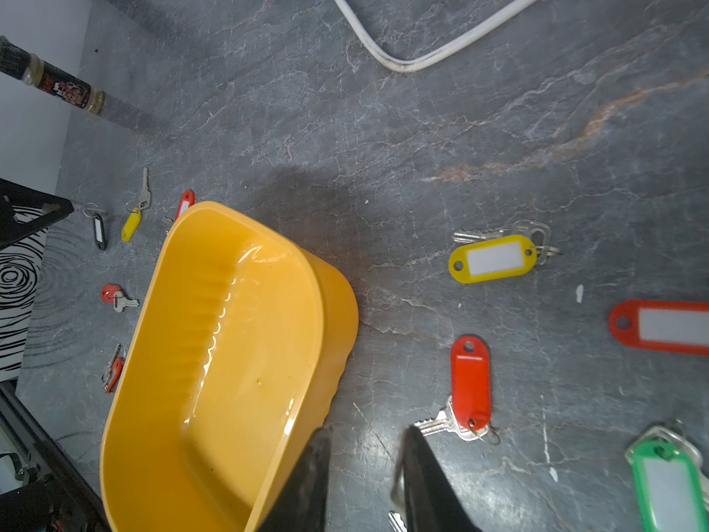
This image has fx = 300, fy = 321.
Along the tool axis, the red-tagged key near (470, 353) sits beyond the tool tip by 7.6 centimetres.
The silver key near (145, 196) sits 41.5 centimetres from the gripper's fingertips.
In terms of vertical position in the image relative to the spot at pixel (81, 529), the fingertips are further up.
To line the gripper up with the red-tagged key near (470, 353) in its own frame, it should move 6.1 centimetres to the right and 3.7 centimetres down.
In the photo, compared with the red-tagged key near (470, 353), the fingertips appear lower.
